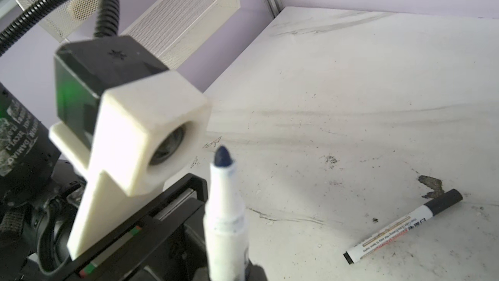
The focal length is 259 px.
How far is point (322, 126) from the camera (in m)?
0.43
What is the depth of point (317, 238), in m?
0.34
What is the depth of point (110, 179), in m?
0.09
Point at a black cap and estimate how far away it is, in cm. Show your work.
Pixel: (444, 203)
Edge pixels: (430, 209), (459, 192)
Apparent size = sqrt((459 - 430)^2 + (209 - 192)^2) = 34 px
Real size ≈ 3.4 cm
Depth = focal length * real size / apparent size = 259 * 3.4 / 34 = 25.9 cm
